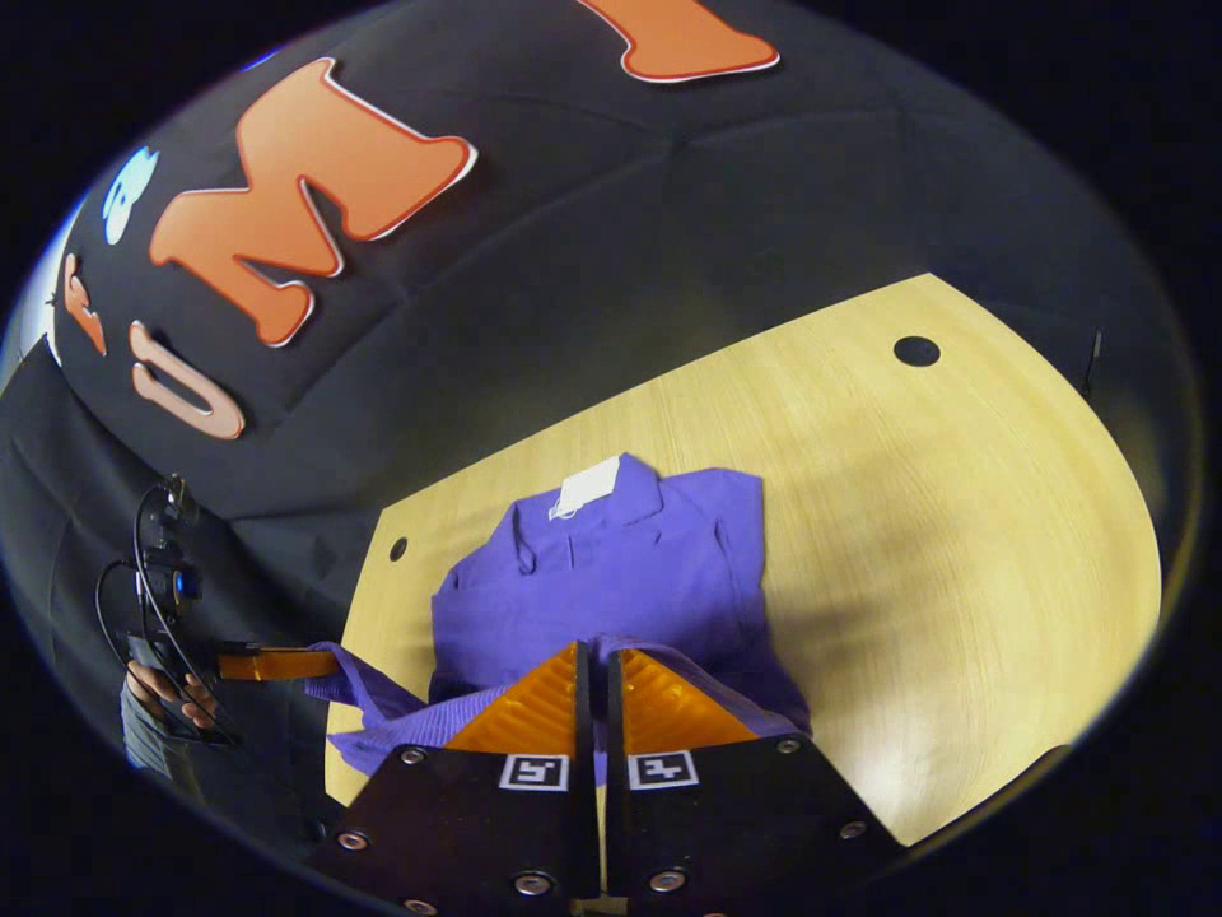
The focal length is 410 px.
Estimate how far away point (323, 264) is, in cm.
30.3
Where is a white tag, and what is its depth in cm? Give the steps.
Position in the image: (588, 485)
Endpoints: (551, 507), (618, 468)
Size in the image = √((618 − 551)² + (507 − 468)²) = 78 px
Actual size ≈ 9.4 cm
Depth = focal length × actual size / size in the image = 410 × 9.4 / 78 = 49.4 cm
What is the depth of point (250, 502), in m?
0.707
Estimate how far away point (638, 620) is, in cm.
32.3
